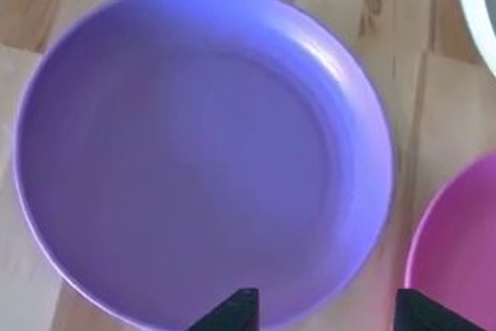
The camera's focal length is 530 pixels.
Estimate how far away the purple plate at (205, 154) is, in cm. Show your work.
Physical span ≈ 19.6 cm
Edge pixels: (15, 165), (390, 147)
Span in pixels = √((390 - 15)² + (165 - 147)²) = 375 px
Distance = focal length · physical span / span in pixels = 530 · 19.6 / 375 = 27.7 cm
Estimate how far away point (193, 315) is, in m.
0.28
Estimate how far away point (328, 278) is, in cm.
28.8
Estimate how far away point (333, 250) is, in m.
0.30
